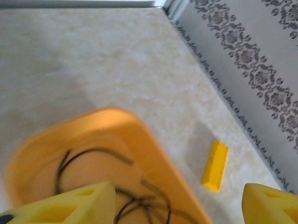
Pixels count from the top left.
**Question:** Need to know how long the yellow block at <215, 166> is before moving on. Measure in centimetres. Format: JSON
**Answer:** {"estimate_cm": 9.2}

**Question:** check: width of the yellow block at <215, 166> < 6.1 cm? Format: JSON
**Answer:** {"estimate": true}

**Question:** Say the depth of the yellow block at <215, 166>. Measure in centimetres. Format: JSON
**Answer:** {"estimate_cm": 39.2}

